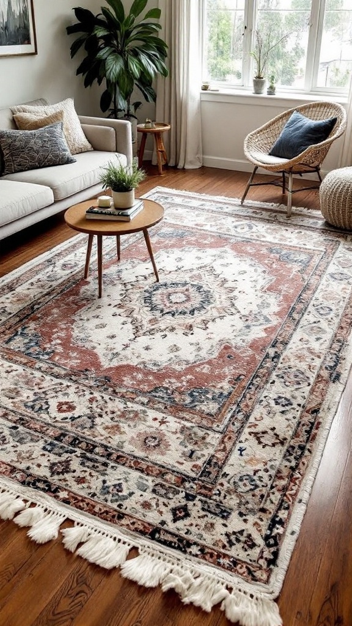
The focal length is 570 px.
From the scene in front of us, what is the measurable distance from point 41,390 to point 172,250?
171 cm

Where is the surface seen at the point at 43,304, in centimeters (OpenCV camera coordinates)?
(-74, -5, 320)

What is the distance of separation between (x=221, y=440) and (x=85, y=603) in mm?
802

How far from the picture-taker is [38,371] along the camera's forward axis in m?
2.61

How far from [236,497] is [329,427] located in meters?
0.55

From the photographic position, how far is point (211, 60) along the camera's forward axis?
5.66m

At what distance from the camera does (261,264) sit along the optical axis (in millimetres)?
3701

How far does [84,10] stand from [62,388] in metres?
4.00

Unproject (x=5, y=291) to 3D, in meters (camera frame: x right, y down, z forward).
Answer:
(-0.98, -0.12, 3.31)

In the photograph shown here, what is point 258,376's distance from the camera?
2598 millimetres

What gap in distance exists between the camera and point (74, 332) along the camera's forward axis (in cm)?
293

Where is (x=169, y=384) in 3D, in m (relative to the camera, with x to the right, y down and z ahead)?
(-0.03, 0.31, 2.53)

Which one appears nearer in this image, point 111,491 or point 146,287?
point 111,491

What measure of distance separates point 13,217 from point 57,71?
7.32ft

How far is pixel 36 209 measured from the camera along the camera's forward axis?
150 inches

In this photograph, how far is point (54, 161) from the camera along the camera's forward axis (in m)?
4.22

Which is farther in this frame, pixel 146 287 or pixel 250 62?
pixel 250 62

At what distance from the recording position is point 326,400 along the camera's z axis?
244 cm

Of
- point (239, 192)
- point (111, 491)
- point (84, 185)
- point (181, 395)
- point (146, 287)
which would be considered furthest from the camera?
point (239, 192)

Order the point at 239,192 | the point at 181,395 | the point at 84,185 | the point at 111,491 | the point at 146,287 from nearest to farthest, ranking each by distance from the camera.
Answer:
the point at 111,491, the point at 181,395, the point at 146,287, the point at 84,185, the point at 239,192

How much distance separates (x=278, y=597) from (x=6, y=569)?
2.62 ft

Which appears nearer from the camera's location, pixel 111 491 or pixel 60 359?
pixel 111 491

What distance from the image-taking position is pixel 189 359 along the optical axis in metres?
2.72
